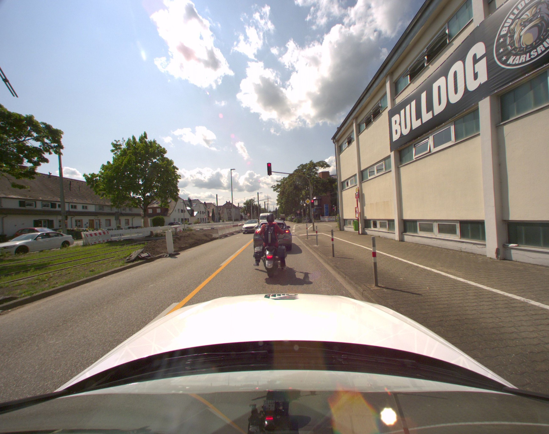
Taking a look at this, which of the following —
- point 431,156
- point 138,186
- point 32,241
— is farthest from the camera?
point 138,186

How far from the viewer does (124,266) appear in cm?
717

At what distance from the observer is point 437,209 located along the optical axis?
7.51m

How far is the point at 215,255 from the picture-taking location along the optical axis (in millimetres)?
8986

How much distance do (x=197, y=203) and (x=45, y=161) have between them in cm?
6816

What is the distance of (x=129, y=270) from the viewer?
23.1ft

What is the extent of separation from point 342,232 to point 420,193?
7980 millimetres

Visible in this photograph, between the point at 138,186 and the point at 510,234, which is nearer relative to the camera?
the point at 510,234

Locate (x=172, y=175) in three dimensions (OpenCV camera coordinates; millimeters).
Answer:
(-12508, -4619, 24225)

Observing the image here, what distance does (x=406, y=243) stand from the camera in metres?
8.74

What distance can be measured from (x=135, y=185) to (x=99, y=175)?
17.1ft

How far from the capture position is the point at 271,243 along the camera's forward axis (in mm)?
5605

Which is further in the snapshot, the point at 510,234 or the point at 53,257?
the point at 53,257

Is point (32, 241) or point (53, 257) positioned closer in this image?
point (53, 257)

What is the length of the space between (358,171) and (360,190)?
126 cm

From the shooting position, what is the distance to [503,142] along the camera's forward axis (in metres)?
5.22

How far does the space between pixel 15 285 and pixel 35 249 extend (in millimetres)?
11732

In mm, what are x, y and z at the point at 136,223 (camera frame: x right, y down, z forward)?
(-33475, 1912, 48586)

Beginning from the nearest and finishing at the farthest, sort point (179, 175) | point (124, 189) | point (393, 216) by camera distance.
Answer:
point (393, 216), point (124, 189), point (179, 175)

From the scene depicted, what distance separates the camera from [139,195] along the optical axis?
80.3 feet

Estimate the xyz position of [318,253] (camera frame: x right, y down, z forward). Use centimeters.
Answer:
(160, 145, 809)

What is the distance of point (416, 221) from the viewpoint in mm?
8687

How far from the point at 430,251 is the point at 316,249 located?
13.3ft
